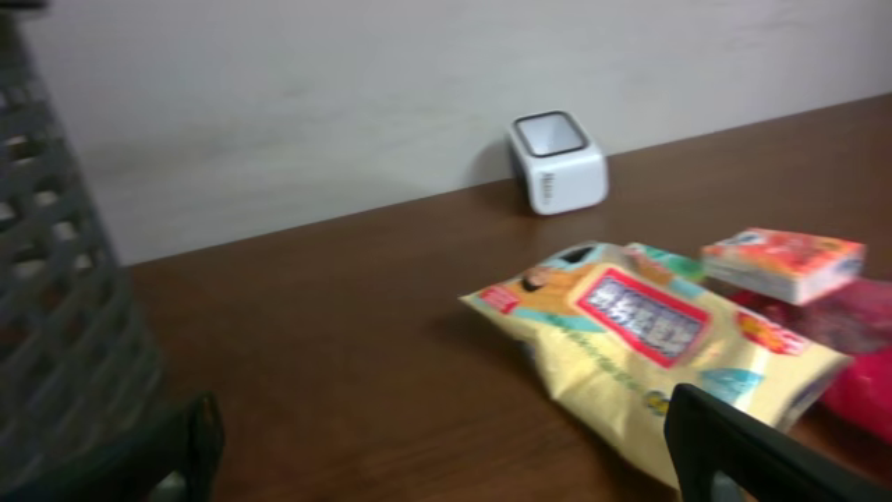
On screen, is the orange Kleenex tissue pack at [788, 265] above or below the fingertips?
Above.
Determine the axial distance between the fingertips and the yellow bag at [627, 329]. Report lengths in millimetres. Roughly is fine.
177 millimetres.
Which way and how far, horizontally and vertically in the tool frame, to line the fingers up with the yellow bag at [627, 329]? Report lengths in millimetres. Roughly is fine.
Right: 121 millimetres / down: 107 millimetres.
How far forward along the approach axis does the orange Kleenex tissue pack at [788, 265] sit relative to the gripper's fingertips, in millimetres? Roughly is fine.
180 millimetres.
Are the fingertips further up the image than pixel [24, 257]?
No.
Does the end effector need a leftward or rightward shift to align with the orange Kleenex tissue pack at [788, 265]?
Right.
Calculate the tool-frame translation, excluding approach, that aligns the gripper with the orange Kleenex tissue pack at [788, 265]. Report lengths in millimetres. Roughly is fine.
Right: 216 millimetres / down: 60 millimetres.
